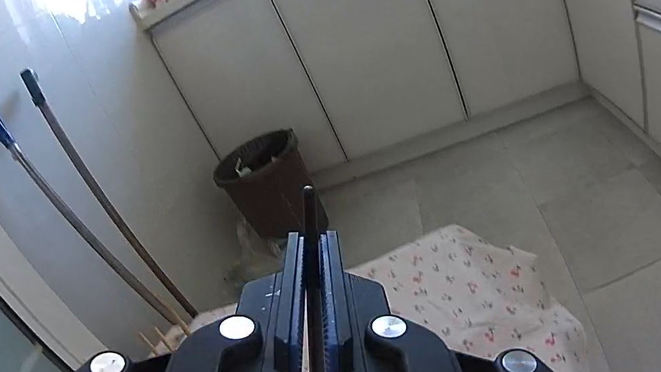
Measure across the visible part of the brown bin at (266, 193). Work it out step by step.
Real span ≈ 22.0 cm
Edges: (234, 202), (307, 171)
Span in the image = √((307 - 234)² + (202 - 171)²) = 79 px
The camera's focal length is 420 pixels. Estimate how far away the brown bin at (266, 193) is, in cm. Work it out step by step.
Distance from the camera = focal length · real span / span in the image = 420 · 22.0 / 79 = 117.0 cm
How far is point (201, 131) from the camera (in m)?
1.353
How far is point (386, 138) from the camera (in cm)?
129.7
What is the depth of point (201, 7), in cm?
115.7
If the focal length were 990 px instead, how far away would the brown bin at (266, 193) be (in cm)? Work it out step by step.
Distance from the camera = focal length · real span / span in the image = 990 · 22.0 / 79 = 275.7 cm
